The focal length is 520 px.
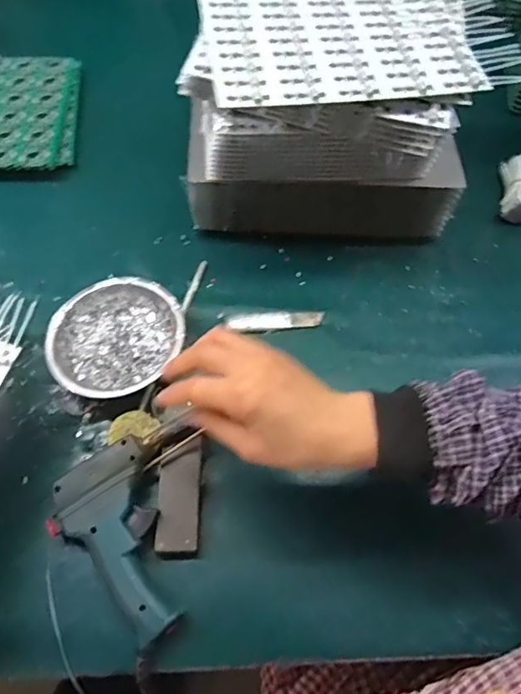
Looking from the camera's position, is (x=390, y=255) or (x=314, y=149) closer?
(x=314, y=149)

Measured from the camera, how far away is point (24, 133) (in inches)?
24.75

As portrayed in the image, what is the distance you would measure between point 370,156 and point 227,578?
0.404 m

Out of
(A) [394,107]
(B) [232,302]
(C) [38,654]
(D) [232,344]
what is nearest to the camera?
(D) [232,344]

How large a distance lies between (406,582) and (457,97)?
16.69 inches

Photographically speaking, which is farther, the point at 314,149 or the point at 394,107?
the point at 314,149

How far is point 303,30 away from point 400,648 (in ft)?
1.772

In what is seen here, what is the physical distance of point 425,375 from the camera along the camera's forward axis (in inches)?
21.11

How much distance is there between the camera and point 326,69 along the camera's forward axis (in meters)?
0.426

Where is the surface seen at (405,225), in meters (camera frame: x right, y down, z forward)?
(0.168, -0.142, 0.589)

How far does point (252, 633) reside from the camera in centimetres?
44.0

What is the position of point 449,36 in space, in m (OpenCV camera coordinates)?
(0.172, -0.283, 0.451)

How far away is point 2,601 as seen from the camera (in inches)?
18.47

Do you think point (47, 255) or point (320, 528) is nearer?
point (320, 528)

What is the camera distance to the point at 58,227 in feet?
1.993

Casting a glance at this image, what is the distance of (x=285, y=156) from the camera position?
49.5cm

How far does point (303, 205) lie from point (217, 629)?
0.424 m

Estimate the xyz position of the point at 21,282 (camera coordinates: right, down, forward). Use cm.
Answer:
(-26.1, -7.1, 57.1)

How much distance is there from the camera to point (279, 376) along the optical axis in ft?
1.150

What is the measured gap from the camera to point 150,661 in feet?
1.345

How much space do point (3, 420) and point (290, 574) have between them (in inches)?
11.69

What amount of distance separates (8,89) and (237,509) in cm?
60.1

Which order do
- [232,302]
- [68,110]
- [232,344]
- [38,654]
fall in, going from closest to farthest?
[232,344], [38,654], [232,302], [68,110]
